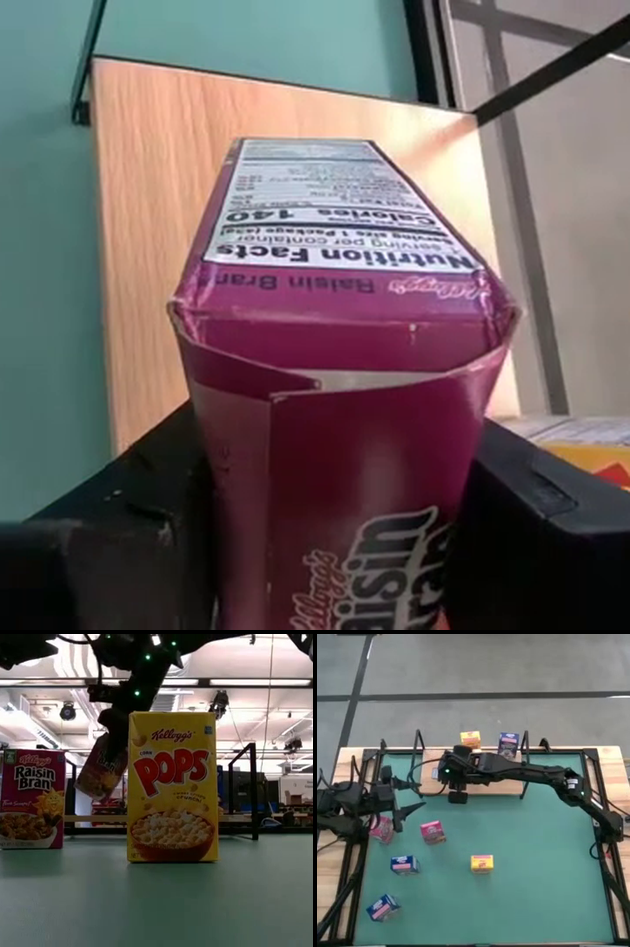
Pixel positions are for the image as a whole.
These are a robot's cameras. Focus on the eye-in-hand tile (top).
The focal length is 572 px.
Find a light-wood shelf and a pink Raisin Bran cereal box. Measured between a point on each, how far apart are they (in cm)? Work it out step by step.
Light-wood shelf: pixel (147, 230), depth: about 21.2 cm
Pink Raisin Bran cereal box: pixel (340, 333), depth: about 5.7 cm
Gap in the image plane: about 6.3 cm
Depth gap = 21.2 - 5.7 = 15.5 cm
Total distance = sqrt(gap in the image plane^2 + depth gap^2) = sqrt(6.3^2 + 15.5^2) = 16.7 cm
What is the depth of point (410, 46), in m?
0.341
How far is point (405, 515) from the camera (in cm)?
6.7
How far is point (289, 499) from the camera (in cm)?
6.4
